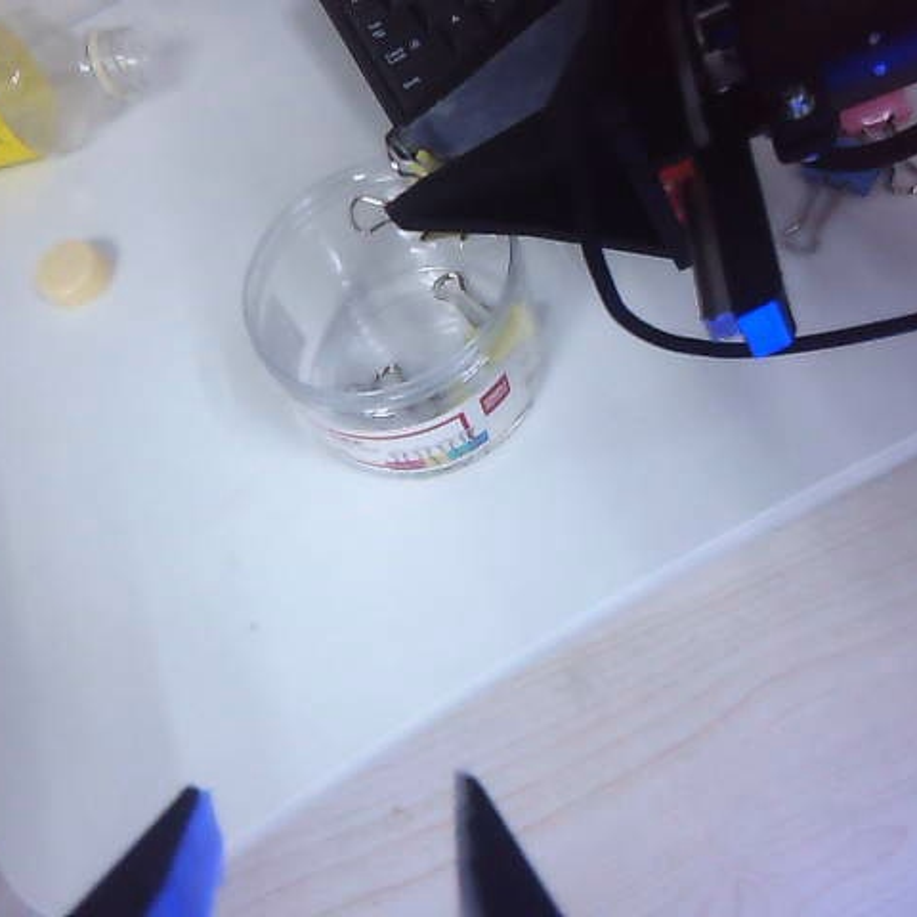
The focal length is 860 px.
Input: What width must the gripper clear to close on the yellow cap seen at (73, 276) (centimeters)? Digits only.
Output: 3.5
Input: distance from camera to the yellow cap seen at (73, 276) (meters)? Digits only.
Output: 0.415
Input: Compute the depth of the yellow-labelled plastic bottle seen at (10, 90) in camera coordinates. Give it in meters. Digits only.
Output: 0.432
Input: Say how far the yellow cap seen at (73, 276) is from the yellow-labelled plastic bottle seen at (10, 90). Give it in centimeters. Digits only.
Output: 10.3
